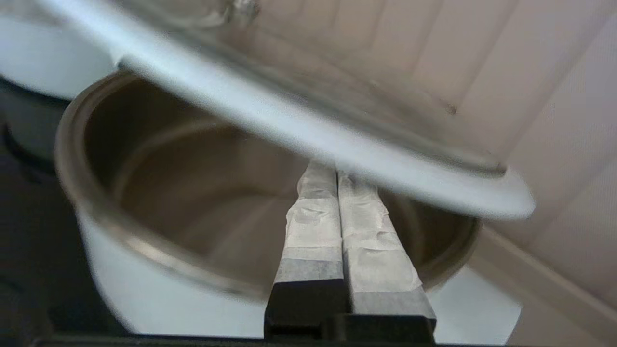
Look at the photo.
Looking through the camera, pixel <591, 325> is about 12 in away.
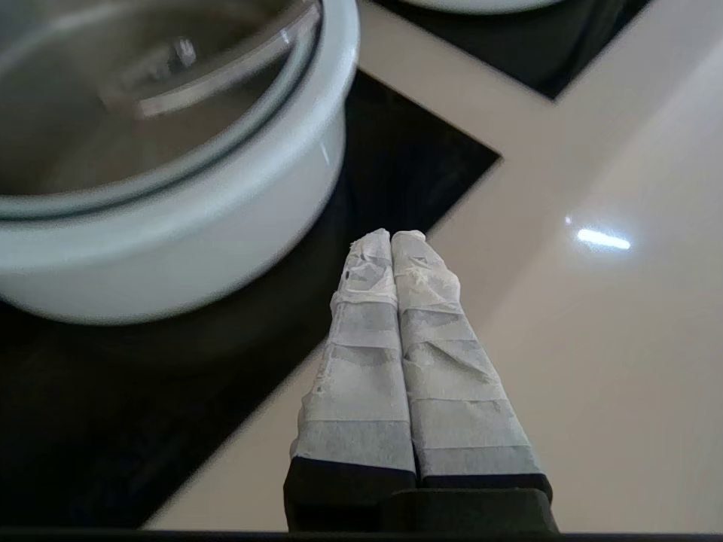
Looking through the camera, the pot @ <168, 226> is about 9 in away.
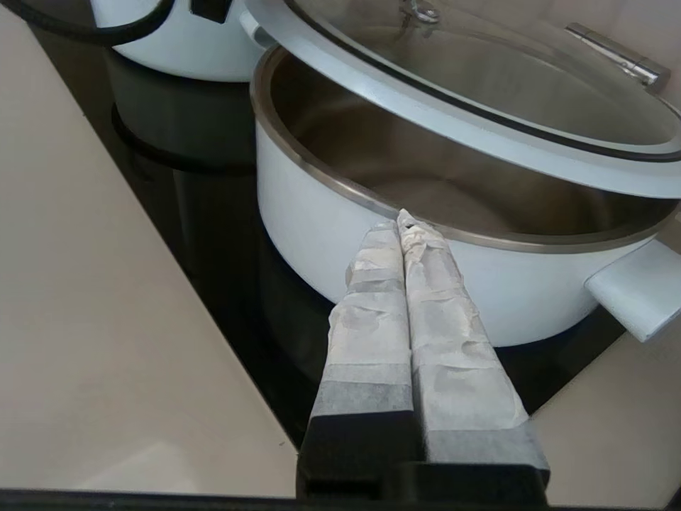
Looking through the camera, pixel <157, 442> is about 10 in away.
